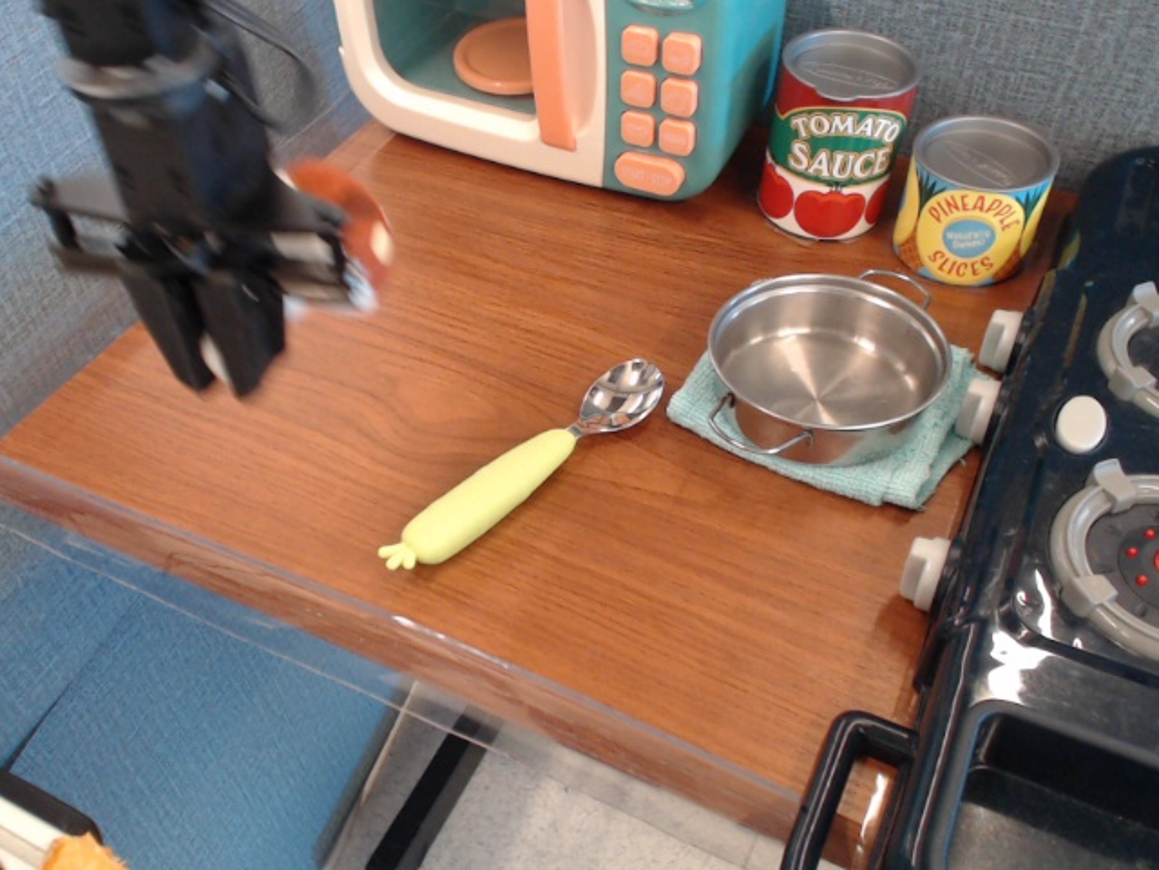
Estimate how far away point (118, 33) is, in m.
0.287
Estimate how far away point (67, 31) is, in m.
0.288
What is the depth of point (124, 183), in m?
0.320
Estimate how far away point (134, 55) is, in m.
0.291
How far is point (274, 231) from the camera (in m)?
0.325
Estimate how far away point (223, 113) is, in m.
0.323
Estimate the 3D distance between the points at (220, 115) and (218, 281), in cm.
4.9
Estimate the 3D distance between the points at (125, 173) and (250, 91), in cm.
4.7
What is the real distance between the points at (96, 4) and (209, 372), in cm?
12.9
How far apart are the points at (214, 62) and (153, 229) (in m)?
0.054
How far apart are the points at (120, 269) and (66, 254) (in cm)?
2.6
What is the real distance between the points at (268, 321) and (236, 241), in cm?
2.6
